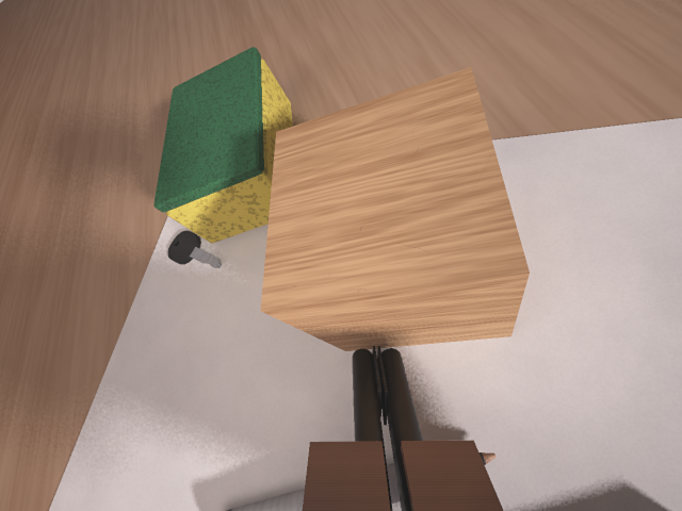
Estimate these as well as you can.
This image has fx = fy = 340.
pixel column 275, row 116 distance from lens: 7.0in
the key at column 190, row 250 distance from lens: 7.4in
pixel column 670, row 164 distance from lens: 4.7in
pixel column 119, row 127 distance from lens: 11.4in
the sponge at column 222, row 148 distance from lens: 6.1in
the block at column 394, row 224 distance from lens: 3.2in
